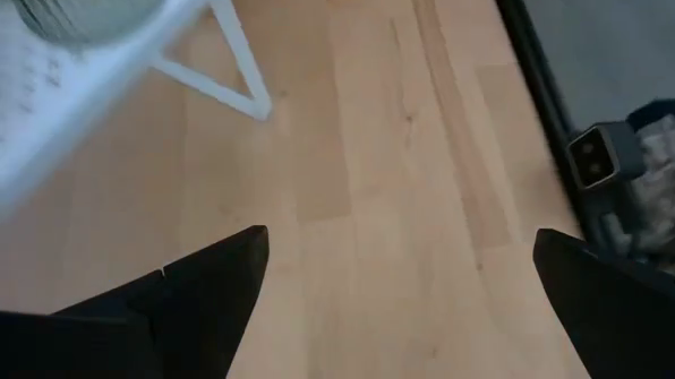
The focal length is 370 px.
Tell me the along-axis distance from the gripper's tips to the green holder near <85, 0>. 8.2 cm.
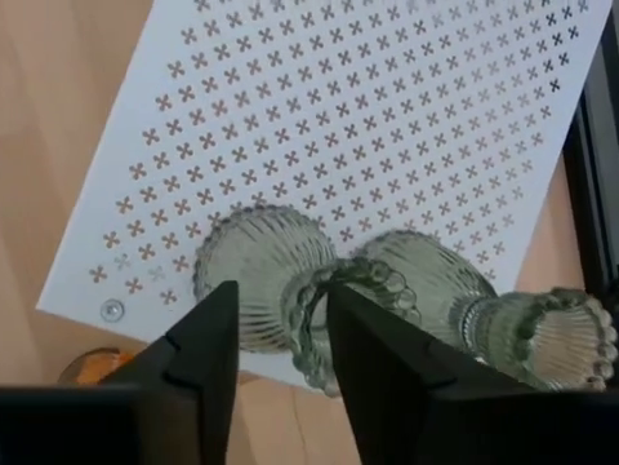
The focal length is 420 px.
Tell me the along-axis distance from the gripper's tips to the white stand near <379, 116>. 11.9 cm.
